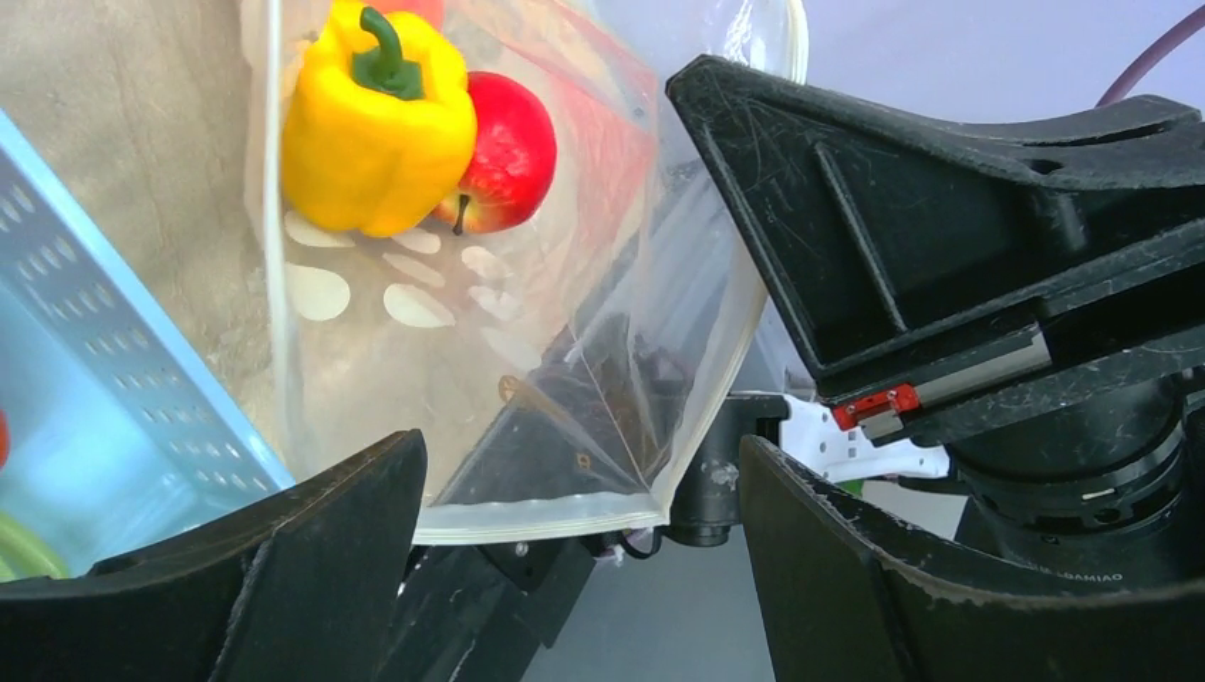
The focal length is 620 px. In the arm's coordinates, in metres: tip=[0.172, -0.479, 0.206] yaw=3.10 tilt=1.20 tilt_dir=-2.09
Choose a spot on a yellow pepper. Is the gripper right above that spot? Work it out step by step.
Yellow pepper: at (377, 122)
Where the gripper would land: (259, 432)
Gap right in the image ≈ -0.007 m, after correcting for the viewing angle (in raw pixels, the point is right of the landing spot)
Gap up in the image ≈ 0.111 m
Image right, in the arm's axes = (cos(yaw), sin(yaw)) = (cos(3.10), sin(3.10)) = (-0.999, 0.042)
Image up, in the arm's axes = (-sin(yaw), cos(yaw)) = (-0.042, -0.999)
Move = gap right × image right + gap up × image up = -0.007 × (-0.999, 0.042) + 0.111 × (-0.042, -0.999) = (0.002, -0.111) m
Goal = tip + move = (0.172, -0.479) + (0.002, -0.111) = (0.174, -0.590) m
Length of the move = √(0.002² + (-0.111)²) = 0.111 m
Lined up (within 0.02 m)? 0.111 ≥ 0.02, so no
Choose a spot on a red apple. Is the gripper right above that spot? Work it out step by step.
Red apple: at (506, 135)
Where the gripper would land: (259, 432)
Gap right in the image ≈ 0.061 m
Gap up in the image ≈ 0.136 m
Image right, in the arm's axes = (cos(yaw), sin(yaw)) = (cos(3.10), sin(3.10)) = (-0.999, 0.042)
Image up, in the arm's axes = (-sin(yaw), cos(yaw)) = (-0.042, -0.999)
Move = gap right × image right + gap up × image up = 0.061 × (-0.999, 0.042) + 0.136 × (-0.042, -0.999) = (-0.067, -0.133) m
Goal = tip + move = (0.172, -0.479) + (-0.067, -0.133) = (0.105, -0.612) m
Length of the move = √((-0.067)² + (-0.133)²) = 0.149 m
Lined up (within 0.02 m)? 0.149 ≥ 0.02, so no
